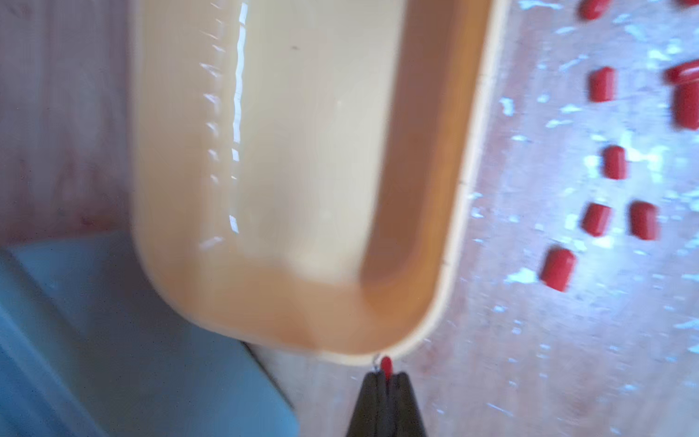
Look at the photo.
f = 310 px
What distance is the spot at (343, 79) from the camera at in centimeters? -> 20
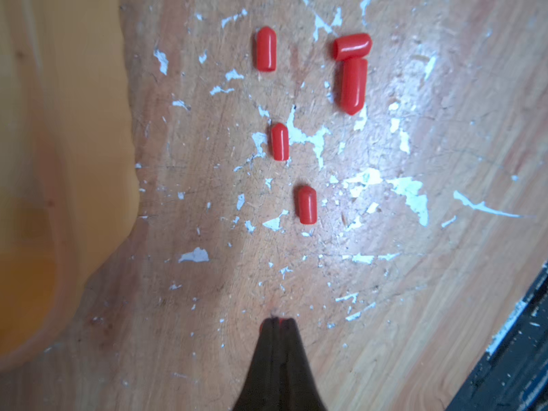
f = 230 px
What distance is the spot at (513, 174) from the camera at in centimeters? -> 14
